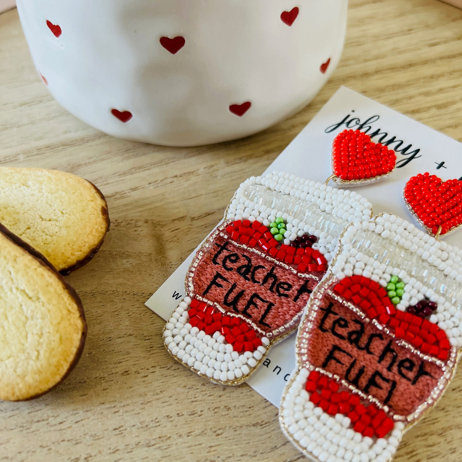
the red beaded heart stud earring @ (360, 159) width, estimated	17 mm
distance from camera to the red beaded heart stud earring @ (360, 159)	183 mm
